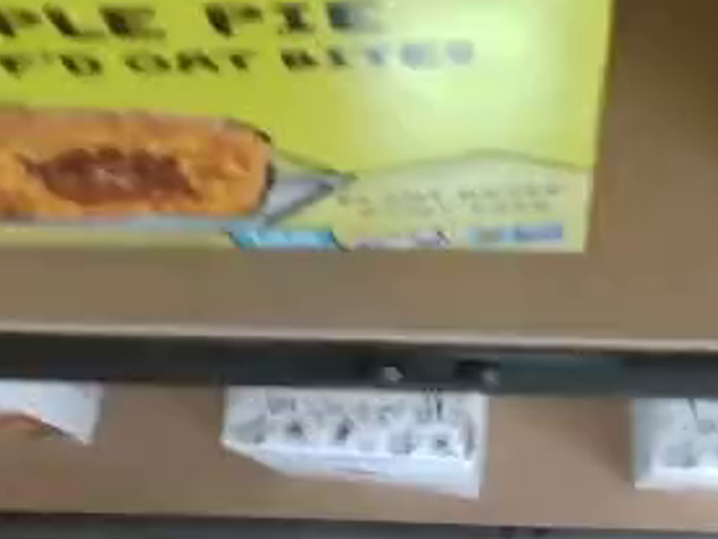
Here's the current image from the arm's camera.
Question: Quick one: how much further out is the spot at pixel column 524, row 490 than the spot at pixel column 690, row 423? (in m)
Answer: 0.181m

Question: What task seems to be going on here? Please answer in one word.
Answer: Stocking

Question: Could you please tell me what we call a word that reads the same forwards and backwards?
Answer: A palindrome

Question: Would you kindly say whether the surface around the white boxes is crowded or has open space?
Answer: It has open space

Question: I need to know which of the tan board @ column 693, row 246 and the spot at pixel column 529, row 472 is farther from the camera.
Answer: The spot at pixel column 529, row 472

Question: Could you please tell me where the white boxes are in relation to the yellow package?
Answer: The white boxes are on the shelf below the yellow package.

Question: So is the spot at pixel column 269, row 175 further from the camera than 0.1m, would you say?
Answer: Yes

